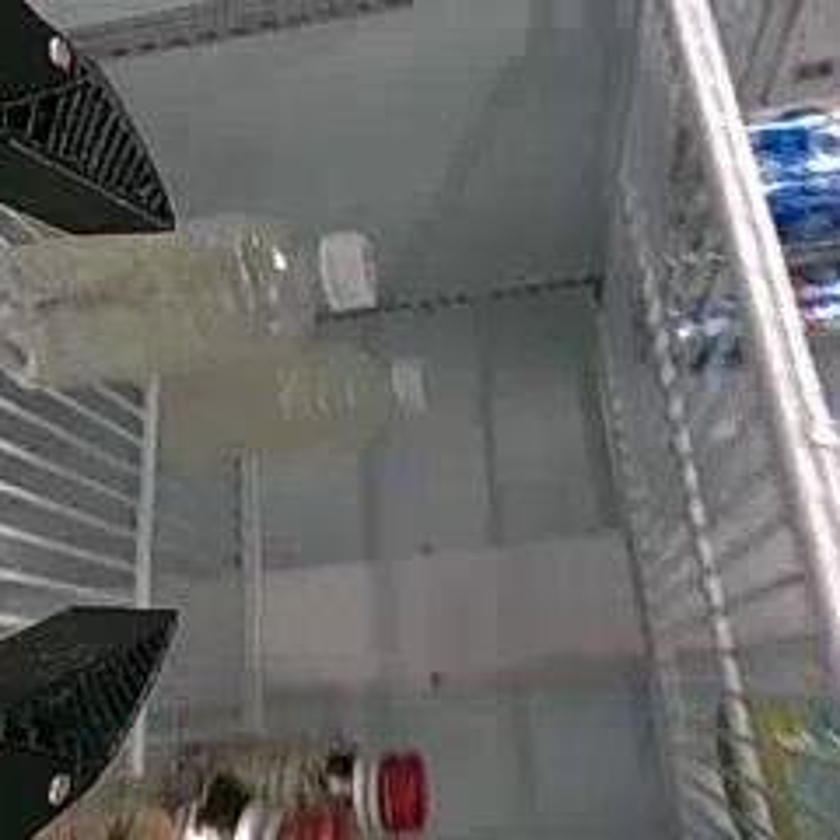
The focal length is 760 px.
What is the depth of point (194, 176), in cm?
43.3
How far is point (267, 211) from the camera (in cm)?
47.2
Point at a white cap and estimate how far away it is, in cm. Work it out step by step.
Position in the image: (348, 253)
Edge pixels: (348, 232), (348, 309)
Size in pixels = 309 - 232 = 77 px
Actual size ≈ 3.0 cm
Distance from the camera = focal length × actual size / size in pixels = 760 × 3.0 / 77 = 29.6 cm
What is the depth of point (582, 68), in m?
0.381
